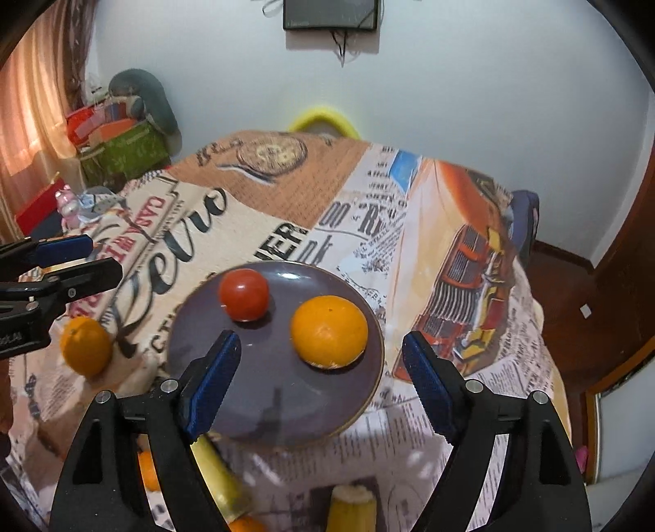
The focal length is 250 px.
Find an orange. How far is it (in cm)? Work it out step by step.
Location: (328, 325)
Opposite edges: (290, 332), (367, 332)
Apparent span = 367 - 290 = 77 px
Real span ≈ 6.2 cm
Depth = focal length · real span / apparent span = 250 · 6.2 / 77 = 20.1 cm
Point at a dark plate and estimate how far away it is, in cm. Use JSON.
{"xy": [281, 401], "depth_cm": 18.4}
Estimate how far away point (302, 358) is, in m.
0.201
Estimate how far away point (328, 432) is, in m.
0.156
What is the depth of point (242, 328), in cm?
22.9
